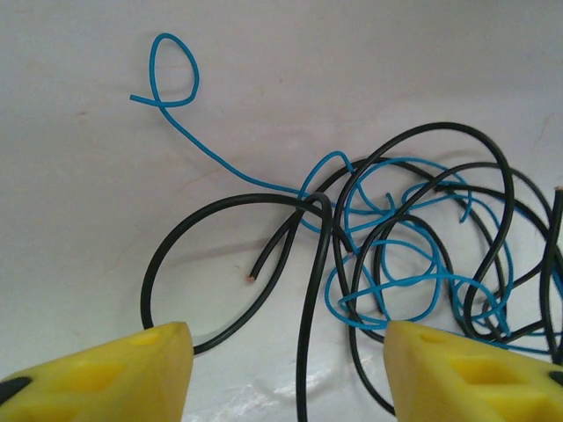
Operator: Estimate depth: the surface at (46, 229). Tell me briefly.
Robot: Roughly 119 mm.
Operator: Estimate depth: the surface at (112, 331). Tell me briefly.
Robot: Roughly 124 mm.
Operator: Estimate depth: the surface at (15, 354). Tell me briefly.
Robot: Roughly 113 mm.
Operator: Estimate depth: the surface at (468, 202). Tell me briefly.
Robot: Roughly 187 mm.
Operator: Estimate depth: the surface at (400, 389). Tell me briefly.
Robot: Roughly 81 mm.
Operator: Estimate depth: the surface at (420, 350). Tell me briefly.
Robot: Roughly 72 mm.
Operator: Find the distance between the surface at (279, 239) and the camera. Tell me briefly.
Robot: 147 mm, roughly.
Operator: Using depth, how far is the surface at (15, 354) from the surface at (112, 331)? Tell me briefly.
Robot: Approximately 29 mm.
